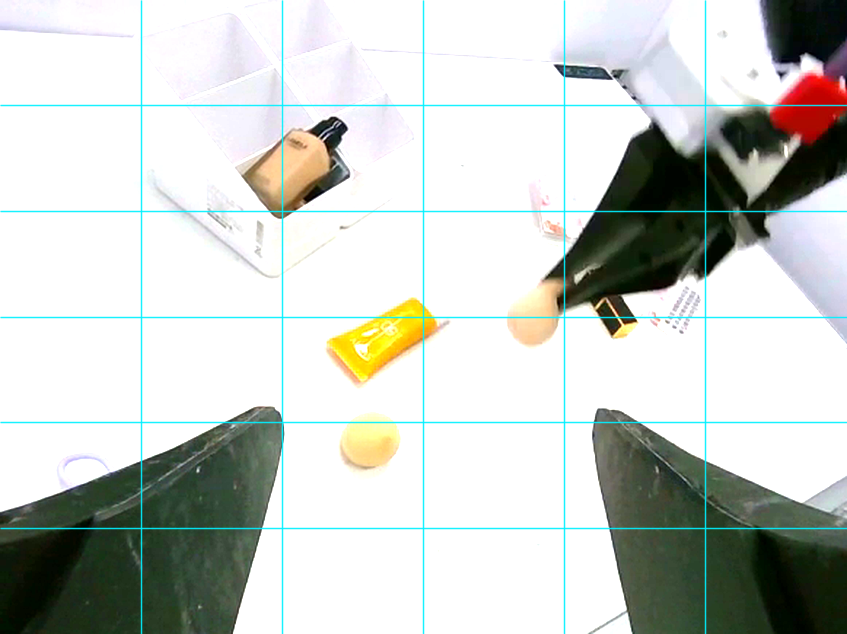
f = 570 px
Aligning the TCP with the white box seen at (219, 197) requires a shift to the left.
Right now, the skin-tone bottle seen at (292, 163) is 13.8 inches from the gripper tips.
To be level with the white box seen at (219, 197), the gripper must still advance 11.7 inches.
